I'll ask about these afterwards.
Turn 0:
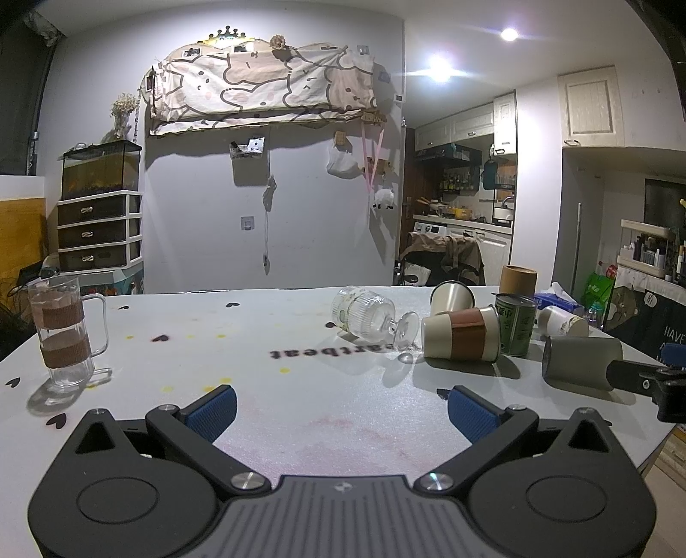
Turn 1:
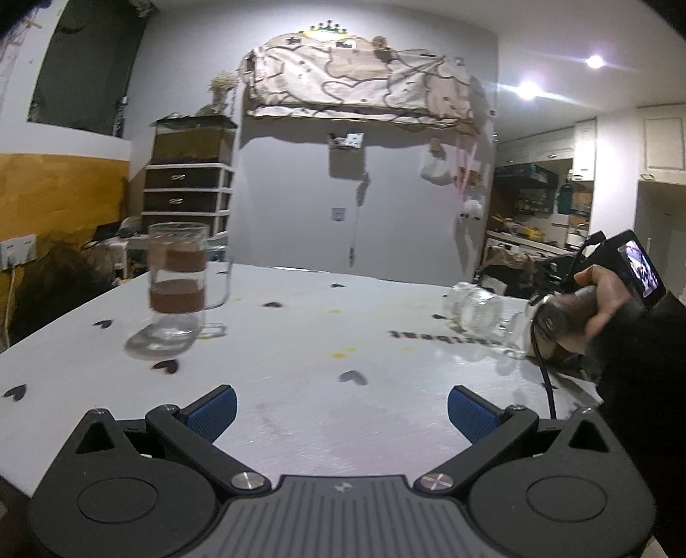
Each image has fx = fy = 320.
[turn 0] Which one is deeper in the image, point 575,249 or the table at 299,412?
point 575,249
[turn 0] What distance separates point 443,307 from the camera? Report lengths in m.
0.50
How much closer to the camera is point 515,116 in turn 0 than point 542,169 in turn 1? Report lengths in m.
0.75
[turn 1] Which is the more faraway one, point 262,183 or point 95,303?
point 262,183
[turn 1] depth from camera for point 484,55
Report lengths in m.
1.04
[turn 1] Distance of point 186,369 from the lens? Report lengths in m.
0.29
